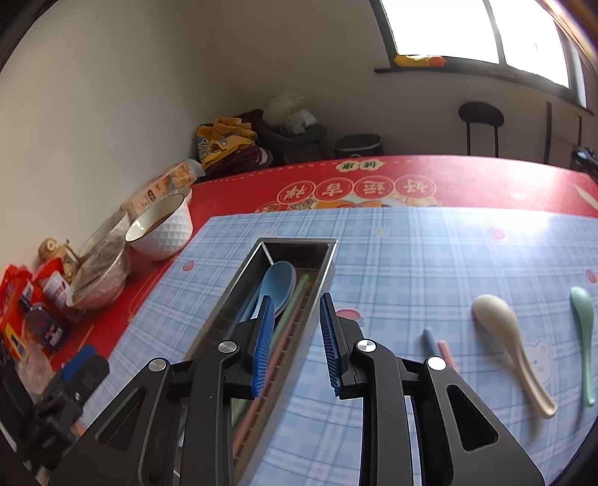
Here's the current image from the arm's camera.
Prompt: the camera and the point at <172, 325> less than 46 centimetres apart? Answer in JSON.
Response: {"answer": true}

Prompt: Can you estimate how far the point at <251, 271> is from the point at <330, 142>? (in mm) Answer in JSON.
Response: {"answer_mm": 1062}

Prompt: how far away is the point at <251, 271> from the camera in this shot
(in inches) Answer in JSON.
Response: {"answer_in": 9.8}

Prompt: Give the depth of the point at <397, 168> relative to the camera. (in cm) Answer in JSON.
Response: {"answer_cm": 39.1}

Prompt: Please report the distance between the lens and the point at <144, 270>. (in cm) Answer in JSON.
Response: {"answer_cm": 38.4}

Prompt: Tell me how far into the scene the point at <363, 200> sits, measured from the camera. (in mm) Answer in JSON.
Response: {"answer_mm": 339}

